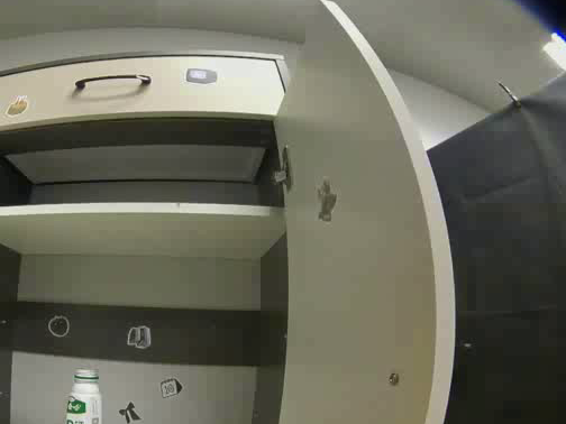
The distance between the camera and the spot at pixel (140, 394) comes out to fifty-two centimetres.
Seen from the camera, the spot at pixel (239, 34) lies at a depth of one hundred ninety-five centimetres.
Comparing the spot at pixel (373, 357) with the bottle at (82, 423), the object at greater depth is the bottle at (82, 423).
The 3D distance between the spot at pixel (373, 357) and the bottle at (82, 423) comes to forty-three centimetres.
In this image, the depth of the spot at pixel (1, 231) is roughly forty-three centimetres.
